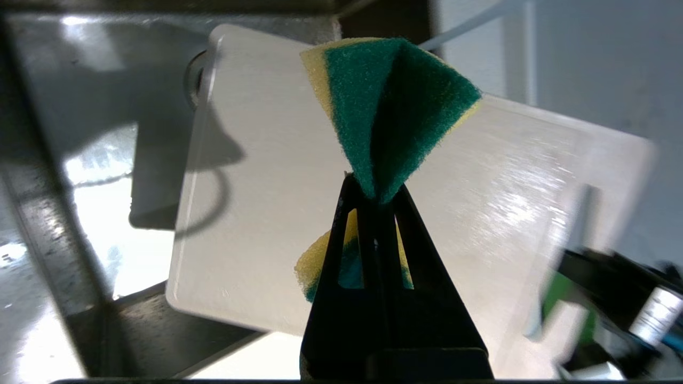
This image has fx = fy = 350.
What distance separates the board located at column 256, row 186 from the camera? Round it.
29 centimeters
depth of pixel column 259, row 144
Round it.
29 centimeters
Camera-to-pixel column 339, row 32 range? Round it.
66 centimeters
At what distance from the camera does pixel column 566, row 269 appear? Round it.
32 centimeters
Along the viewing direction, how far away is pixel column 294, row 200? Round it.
29 centimeters
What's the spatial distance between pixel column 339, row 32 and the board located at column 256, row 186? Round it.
48 centimeters
